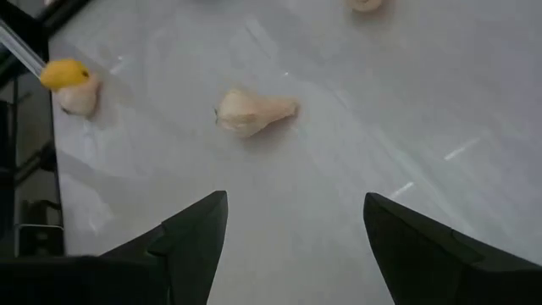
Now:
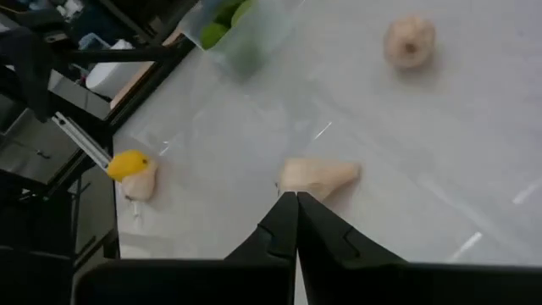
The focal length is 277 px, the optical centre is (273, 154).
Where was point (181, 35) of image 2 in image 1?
out of view
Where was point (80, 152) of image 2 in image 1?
[7, 53]
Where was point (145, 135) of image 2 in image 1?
[87, 45]
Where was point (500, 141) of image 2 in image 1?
[421, 96]
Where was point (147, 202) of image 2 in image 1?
[88, 119]
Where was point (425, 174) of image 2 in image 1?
[353, 118]
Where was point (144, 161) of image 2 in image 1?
[84, 73]
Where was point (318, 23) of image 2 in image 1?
out of view
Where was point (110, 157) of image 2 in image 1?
[44, 63]
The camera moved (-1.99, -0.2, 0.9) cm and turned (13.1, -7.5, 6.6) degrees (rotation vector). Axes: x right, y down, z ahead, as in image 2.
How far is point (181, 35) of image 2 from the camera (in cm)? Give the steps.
Match in image 1: out of view, so can't triangulate
Depth ≈ 57.1 cm
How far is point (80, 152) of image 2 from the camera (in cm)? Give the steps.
Match in image 1: (7, 53)
Lens distortion: small
With the camera's turn undone = (7, 53) rotated by (-13.1, 7.5, -6.6) degrees = (73, 151)
Shift in x = 73 - 80 = -7 px, too small to triangulate
Depth ≈ 59.8 cm
